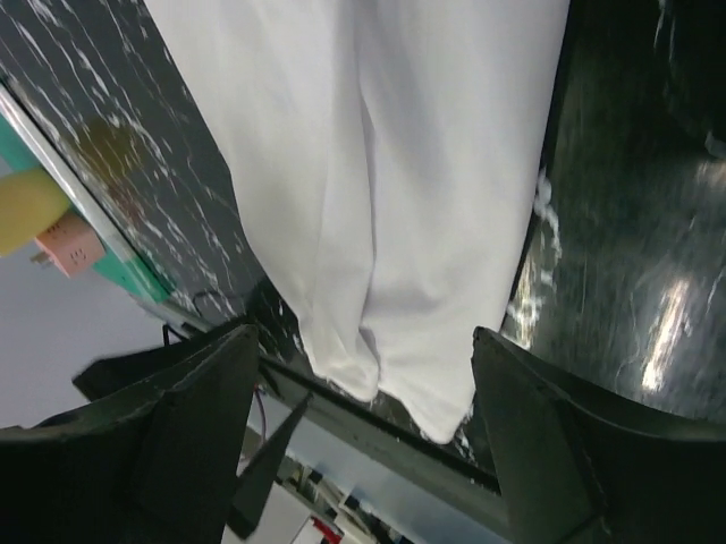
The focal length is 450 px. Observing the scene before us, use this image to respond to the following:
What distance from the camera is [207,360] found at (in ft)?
0.36

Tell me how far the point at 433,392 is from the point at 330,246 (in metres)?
0.14

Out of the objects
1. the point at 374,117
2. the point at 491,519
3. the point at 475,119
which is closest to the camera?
the point at 475,119

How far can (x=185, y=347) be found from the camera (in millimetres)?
294

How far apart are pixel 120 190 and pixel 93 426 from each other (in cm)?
44.4

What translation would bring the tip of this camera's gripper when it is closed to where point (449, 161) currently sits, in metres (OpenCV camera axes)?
(0.033, -0.063, 0.019)

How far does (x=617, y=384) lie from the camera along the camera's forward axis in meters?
0.21

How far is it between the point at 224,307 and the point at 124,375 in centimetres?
28.0

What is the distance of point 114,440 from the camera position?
6.5 centimetres

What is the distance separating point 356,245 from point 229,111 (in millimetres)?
94

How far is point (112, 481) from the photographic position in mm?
65

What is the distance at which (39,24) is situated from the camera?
0.30m

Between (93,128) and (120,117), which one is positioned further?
(93,128)

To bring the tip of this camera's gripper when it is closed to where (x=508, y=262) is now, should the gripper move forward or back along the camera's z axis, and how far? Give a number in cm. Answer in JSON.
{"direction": "forward", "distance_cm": 3.5}

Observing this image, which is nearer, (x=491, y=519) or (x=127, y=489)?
(x=127, y=489)

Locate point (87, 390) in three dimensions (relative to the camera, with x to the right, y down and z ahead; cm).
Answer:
(-14.6, 6.0, 23.0)

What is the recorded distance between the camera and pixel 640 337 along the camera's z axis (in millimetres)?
181

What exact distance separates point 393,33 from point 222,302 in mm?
413

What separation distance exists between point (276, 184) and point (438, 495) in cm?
43.9

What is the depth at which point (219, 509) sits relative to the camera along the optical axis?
0.362 ft

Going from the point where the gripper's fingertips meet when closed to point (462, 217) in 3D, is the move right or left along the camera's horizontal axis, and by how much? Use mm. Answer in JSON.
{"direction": "right", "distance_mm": 41}

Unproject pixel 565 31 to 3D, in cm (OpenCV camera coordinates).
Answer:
(5.4, -6.7, 12.0)

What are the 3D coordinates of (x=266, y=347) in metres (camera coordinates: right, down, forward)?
(-0.122, 0.084, 0.532)

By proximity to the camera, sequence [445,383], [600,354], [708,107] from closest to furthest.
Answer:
1. [708,107]
2. [600,354]
3. [445,383]

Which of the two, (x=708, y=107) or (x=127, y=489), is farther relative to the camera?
(x=708, y=107)

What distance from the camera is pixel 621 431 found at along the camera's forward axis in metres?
0.06

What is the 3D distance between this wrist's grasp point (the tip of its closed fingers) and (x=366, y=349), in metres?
0.18
